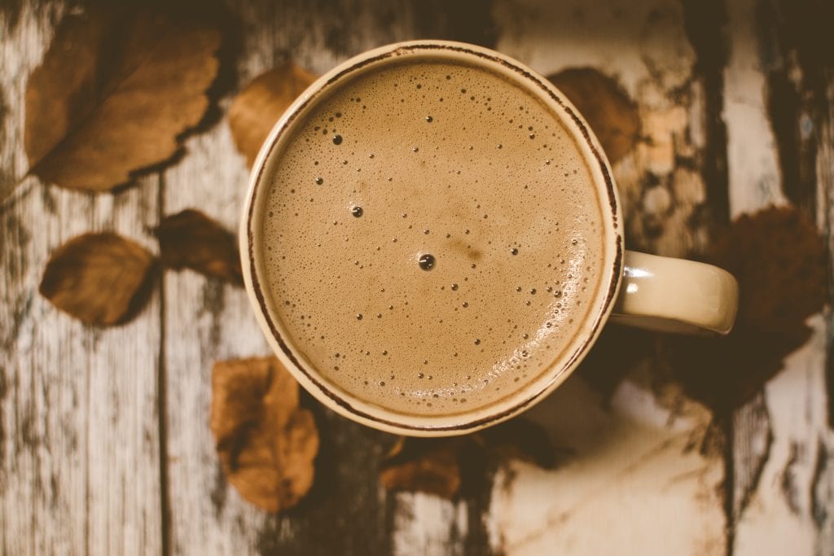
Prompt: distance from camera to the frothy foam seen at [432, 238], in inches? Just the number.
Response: 9.3

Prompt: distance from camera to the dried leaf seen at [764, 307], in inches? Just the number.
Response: 10.6

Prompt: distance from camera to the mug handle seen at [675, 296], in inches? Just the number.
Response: 8.7

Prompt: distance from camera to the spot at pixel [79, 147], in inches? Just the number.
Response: 10.7

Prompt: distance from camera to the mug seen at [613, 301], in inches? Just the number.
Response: 8.8

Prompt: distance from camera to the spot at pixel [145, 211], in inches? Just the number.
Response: 10.8

